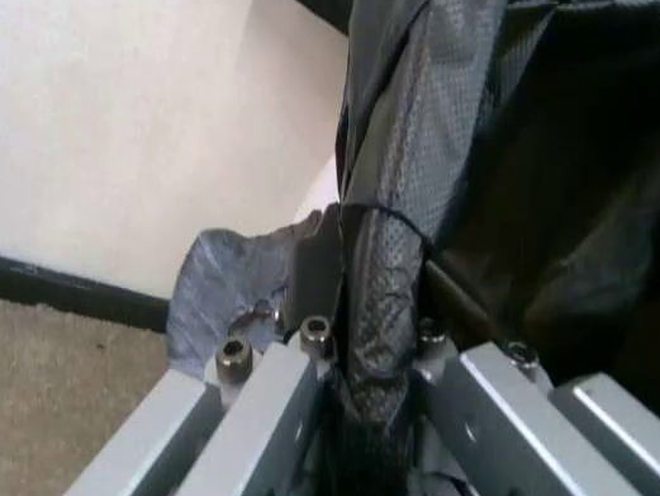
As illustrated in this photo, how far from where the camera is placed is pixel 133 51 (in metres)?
0.350

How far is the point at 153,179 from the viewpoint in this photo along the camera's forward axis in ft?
1.413

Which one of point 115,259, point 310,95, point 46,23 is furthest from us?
point 115,259

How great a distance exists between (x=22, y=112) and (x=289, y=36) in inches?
9.91

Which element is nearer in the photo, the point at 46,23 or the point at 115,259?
the point at 46,23

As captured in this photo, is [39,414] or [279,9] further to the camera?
[39,414]

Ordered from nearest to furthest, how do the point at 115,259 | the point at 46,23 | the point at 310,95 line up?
the point at 46,23 → the point at 310,95 → the point at 115,259

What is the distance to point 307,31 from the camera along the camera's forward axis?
370 mm

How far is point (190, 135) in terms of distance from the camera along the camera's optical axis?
0.408m

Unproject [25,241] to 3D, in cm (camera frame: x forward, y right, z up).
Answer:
(44.3, -34.1, 0.5)

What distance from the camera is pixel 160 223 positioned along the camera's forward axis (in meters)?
0.465

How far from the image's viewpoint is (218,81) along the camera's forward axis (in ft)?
1.251

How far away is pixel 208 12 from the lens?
34.3cm

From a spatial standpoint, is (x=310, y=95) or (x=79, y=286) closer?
(x=310, y=95)

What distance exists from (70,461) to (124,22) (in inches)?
13.85

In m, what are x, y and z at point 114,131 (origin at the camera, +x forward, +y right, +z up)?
(0.389, -0.211, 0.085)

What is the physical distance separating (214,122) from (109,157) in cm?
11.1

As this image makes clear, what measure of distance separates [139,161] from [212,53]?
12.2 cm

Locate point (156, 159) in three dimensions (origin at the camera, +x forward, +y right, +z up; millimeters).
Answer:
(416, -180, 69)

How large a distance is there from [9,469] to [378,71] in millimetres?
498

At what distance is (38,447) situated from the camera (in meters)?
0.429

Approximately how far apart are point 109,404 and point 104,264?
0.127 meters

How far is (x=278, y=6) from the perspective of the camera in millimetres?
353
